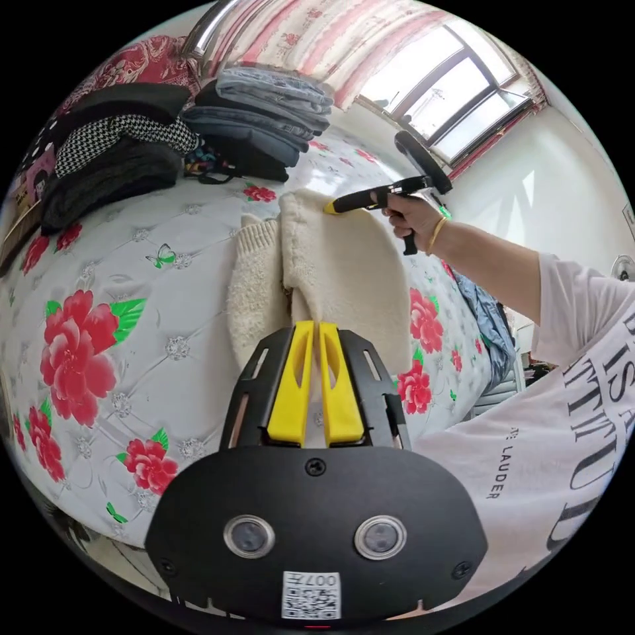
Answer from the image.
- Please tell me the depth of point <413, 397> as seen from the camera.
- 37.4 cm
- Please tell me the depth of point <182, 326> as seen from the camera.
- 23.3 cm
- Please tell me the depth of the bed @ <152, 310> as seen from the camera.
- 21.5 cm
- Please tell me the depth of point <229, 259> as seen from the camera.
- 30.6 cm
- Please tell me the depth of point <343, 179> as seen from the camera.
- 67.9 cm
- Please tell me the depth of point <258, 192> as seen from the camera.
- 41.0 cm
